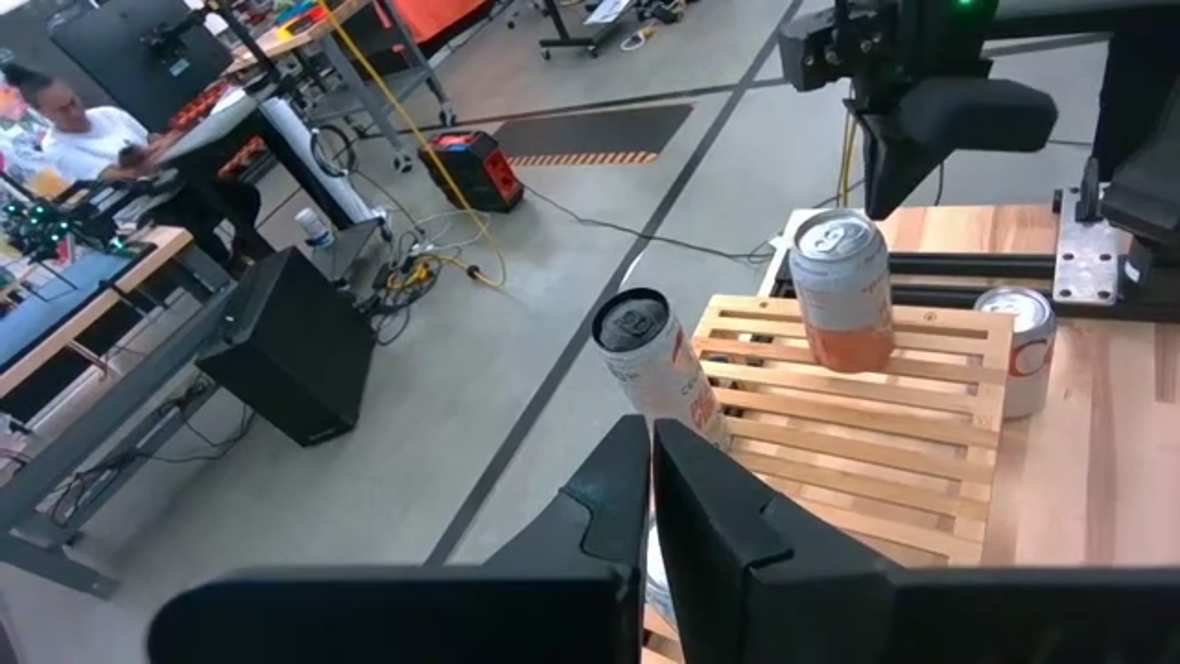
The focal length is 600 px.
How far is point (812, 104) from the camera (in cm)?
266.9
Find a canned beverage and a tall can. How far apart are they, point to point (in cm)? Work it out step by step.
Canned beverage: at (837, 257), depth ≈ 40.7 cm
Tall can: at (637, 331), depth ≈ 38.2 cm
Offset in the image plane ≈ 14.8 cm
Depth offset = 40.7 - 38.2 = 2.5 cm
Total distance = sqrt(offset in the image plane^2 + depth offset^2) = sqrt(14.8^2 + 2.5^2) = 15.0 cm
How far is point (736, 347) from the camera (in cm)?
54.2
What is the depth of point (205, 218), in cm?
286.3
